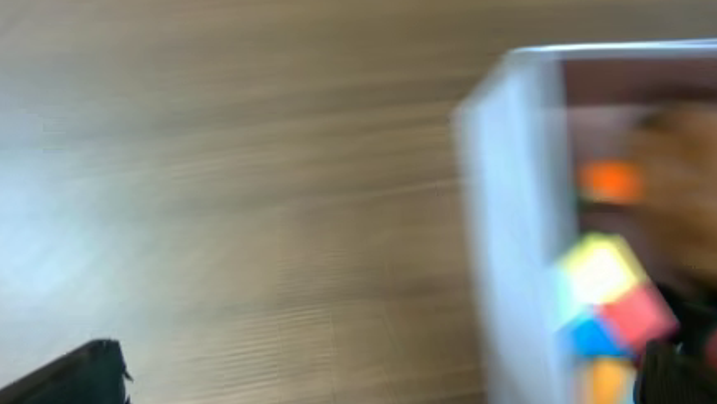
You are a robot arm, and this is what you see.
Input: Next, the distance between the point at (294, 317) and the point at (160, 363).
a. 20.8 cm
b. 6.6 cm
c. 11.8 cm
d. 3.8 cm
Output: b. 6.6 cm
Input: Please tell me whether the point at (632, 177) or the point at (228, 22) is farther from the camera.
a. the point at (228, 22)
b. the point at (632, 177)
Output: a. the point at (228, 22)
Input: From where this photo was taken, how far away is the point at (140, 27)?
a. 28.0 cm
b. 13.6 cm
Output: a. 28.0 cm
Input: Are the camera and the point at (513, 27) less than 20 cm apart?
a. Yes
b. No
Output: b. No
Input: Length of the straight line joining the point at (140, 27) and the point at (632, 177)?
a. 12.2 cm
b. 25.8 cm
c. 5.7 cm
Output: b. 25.8 cm
Input: Find the distance between the point at (294, 317) and the camera.
a. 27.1 cm
b. 15.8 cm
c. 9.3 cm
Output: a. 27.1 cm
Input: Let me know the depth of the point at (91, 197).
a. 27.0 cm
b. 13.4 cm
Output: a. 27.0 cm
Input: Camera-to-point at (160, 363) range?
a. 26.4 cm
b. 39.4 cm
c. 58.8 cm
d. 87.8 cm
Output: a. 26.4 cm
